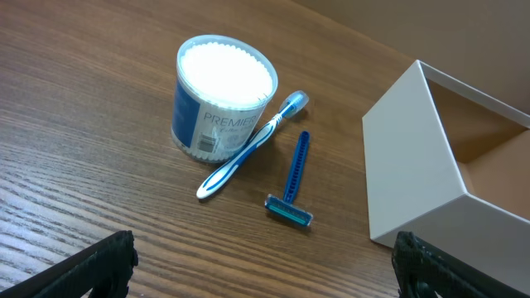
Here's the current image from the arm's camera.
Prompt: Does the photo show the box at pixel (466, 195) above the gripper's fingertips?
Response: Yes.

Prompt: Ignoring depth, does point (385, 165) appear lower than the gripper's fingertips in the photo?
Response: No.

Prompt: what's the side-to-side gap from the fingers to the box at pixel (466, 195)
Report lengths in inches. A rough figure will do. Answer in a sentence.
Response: Compared with the fingertips, the box at pixel (466, 195) sits off to the side by 6 inches to the right.

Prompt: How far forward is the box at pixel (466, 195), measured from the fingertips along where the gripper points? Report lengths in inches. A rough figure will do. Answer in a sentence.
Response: The forward offset of the box at pixel (466, 195) from the gripper's fingertips along the gripper's pointing direction is 3 inches.

